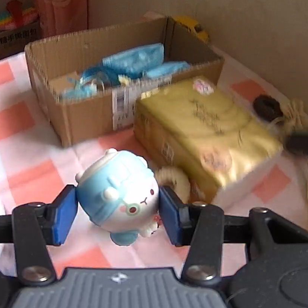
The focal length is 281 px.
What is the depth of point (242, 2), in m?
0.410
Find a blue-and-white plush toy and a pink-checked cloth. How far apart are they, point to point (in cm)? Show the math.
Blue-and-white plush toy: pixel (120, 196), depth ≈ 14.1 cm
Pink-checked cloth: pixel (17, 129), depth ≈ 33.8 cm
Gap in the image plane ≈ 13.3 cm
Depth gap = 33.8 - 14.1 = 19.7 cm
Straight-line distance = √(gap in the image plane² + depth gap²) = √(13.3² + 19.7²) = 23.8 cm
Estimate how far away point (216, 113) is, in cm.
27.0
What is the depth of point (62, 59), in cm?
38.2
